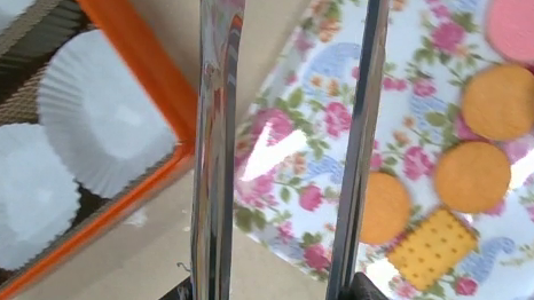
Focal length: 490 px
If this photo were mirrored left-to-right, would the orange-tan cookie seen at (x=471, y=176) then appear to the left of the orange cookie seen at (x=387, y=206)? Yes
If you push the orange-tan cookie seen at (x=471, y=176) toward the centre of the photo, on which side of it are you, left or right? Right
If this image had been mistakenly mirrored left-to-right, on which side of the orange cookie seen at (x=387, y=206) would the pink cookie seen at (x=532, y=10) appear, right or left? Left
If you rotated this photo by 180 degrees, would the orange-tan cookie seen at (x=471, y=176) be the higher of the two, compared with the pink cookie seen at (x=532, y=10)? Yes
